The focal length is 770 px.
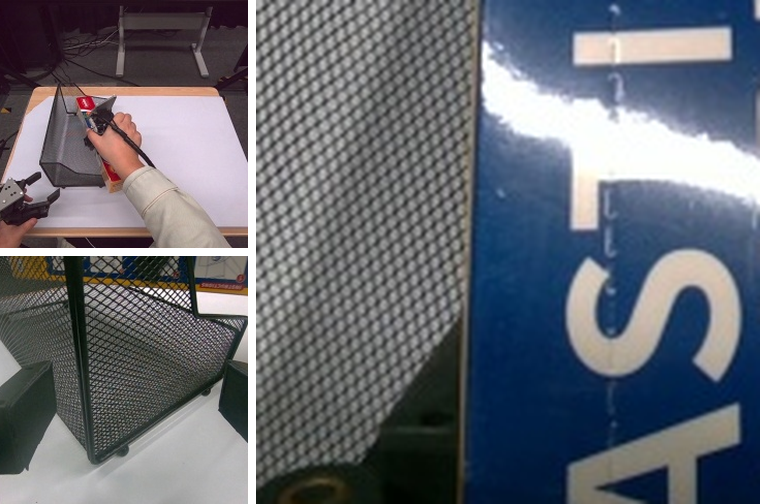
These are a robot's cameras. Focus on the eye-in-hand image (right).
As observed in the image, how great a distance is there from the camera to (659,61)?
0.073m

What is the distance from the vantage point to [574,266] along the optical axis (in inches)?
2.80

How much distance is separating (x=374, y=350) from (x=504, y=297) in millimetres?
167

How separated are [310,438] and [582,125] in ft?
0.610

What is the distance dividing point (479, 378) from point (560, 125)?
0.025m

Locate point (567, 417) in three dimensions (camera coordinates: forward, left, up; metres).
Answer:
(0.068, -0.005, -0.015)

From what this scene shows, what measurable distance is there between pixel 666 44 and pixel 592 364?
0.031 meters

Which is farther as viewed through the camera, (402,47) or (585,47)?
(402,47)

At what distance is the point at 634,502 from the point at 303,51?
214mm

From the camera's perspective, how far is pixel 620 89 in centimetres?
7.3

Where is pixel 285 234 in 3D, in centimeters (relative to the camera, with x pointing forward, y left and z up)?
(24.7, 6.4, 0.5)

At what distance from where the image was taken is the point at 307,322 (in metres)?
0.242

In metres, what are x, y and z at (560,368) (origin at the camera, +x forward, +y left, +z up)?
(0.069, -0.005, -0.010)

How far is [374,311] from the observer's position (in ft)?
0.772

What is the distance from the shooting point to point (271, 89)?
0.252 meters

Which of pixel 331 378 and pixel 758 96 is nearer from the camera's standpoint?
pixel 758 96

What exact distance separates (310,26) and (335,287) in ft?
0.259

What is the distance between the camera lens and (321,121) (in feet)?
0.811

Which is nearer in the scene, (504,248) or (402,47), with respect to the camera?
(504,248)

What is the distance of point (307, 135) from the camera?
0.248 meters

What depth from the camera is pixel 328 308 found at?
0.788ft
